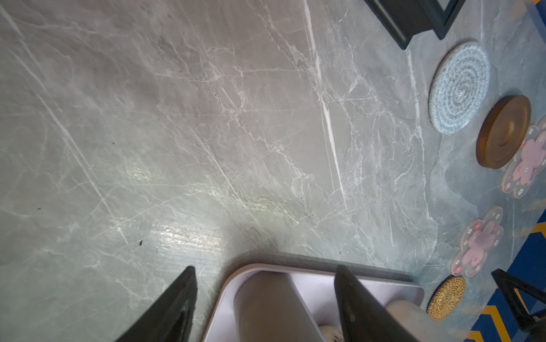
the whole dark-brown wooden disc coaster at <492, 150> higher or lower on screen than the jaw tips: higher
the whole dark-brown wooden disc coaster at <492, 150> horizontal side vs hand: right
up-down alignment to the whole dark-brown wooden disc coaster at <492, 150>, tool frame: down: 2.4 cm
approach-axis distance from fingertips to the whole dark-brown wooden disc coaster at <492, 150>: 21.8 cm
